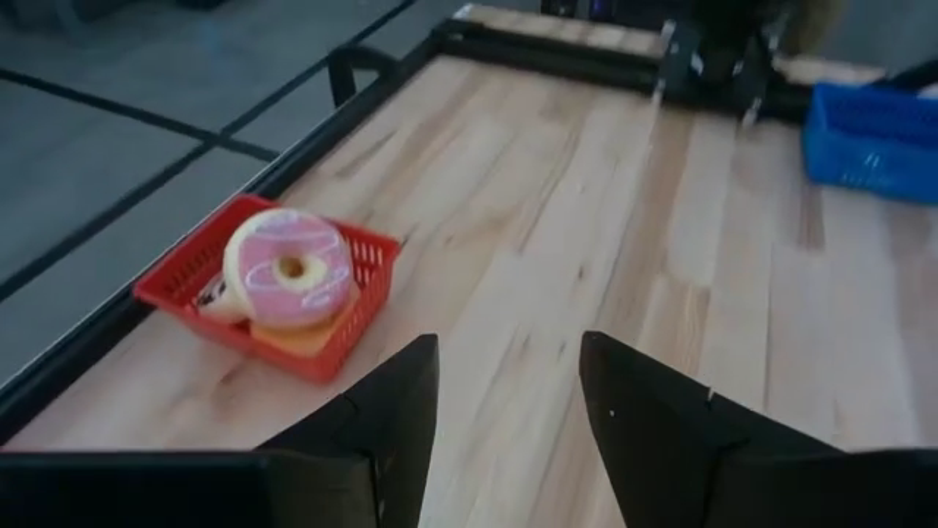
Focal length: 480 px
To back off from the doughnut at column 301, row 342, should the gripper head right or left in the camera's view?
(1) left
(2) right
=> 2
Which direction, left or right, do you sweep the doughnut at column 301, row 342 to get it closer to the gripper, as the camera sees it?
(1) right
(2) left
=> 1
